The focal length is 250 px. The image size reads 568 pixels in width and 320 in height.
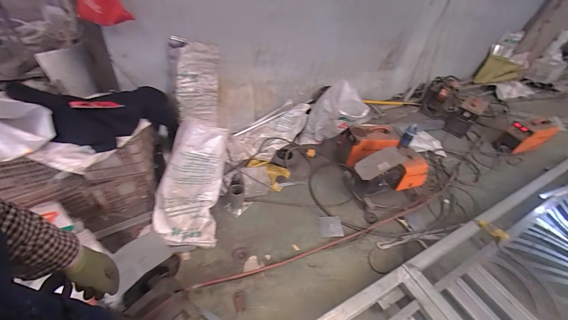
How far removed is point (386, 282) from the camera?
1.315 metres

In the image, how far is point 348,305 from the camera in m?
1.231

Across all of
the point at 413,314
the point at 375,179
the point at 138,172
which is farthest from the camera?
the point at 375,179

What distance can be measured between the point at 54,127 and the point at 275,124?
4.779 feet

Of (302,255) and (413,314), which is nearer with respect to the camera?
(413,314)

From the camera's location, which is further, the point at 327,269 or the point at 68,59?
the point at 68,59

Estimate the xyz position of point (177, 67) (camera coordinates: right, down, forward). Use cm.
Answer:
(-70.1, -60.7, 166.0)

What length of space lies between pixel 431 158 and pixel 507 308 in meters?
1.217

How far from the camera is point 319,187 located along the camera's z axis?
1901mm

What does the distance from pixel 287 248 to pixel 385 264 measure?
0.601 metres

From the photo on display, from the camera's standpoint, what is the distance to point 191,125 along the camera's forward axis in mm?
1312

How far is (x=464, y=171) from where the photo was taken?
7.069 feet

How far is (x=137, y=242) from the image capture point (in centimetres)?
101.2

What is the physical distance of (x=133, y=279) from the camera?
2.917 feet

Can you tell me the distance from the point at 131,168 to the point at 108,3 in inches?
32.64

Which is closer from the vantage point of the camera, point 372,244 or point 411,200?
point 372,244

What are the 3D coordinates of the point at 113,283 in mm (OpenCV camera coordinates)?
(-389, 281, 576)

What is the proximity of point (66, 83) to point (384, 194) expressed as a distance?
230.7 cm

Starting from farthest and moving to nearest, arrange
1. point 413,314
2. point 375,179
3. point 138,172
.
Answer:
point 375,179 → point 138,172 → point 413,314

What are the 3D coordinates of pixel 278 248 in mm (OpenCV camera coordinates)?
(-35, 540, 1547)

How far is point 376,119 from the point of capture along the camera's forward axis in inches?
102.43

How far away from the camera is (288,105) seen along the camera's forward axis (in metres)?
2.238

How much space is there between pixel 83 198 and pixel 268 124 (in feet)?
4.532
